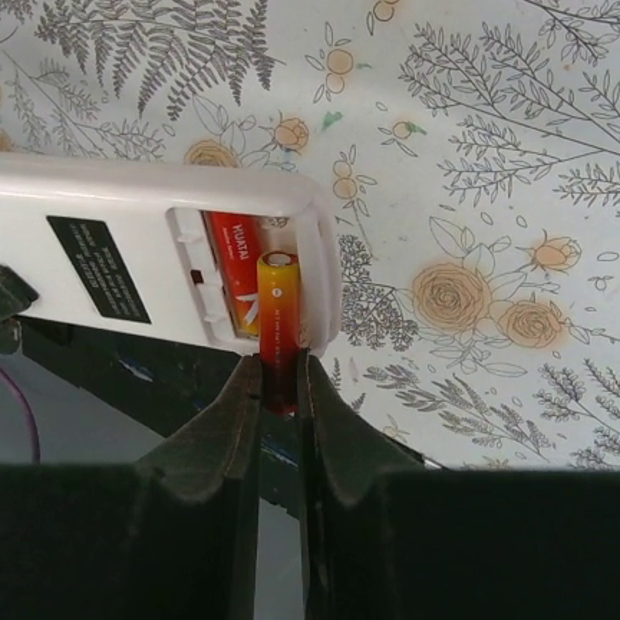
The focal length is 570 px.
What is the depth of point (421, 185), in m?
0.27
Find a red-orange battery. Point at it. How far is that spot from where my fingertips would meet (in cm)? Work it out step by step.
Where the fingertips would meet: at (282, 367), depth ≈ 14.9 cm
Red-orange battery: at (279, 267), depth ≈ 12.6 cm
Forward = object depth - fingertip depth = 12.6 - 14.9 = -2.3 cm
Right of the fingertips ≈ -0.1 cm
Down from the fingertips ≈ -2.5 cm
Straight-line distance = √(forward² + right² + down²) = √((-2.3)² + (-0.1)² + (-2.5)²) = 3.4 cm
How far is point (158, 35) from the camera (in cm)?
29.7
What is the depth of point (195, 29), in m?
0.29
